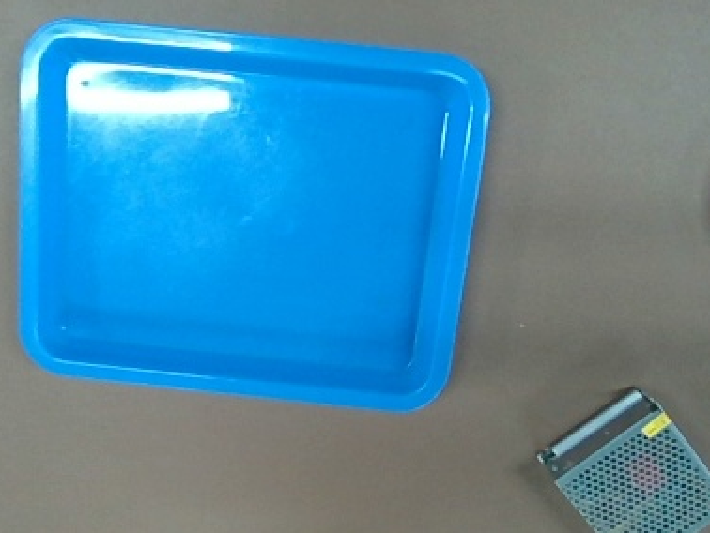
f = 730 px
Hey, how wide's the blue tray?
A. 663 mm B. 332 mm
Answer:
B
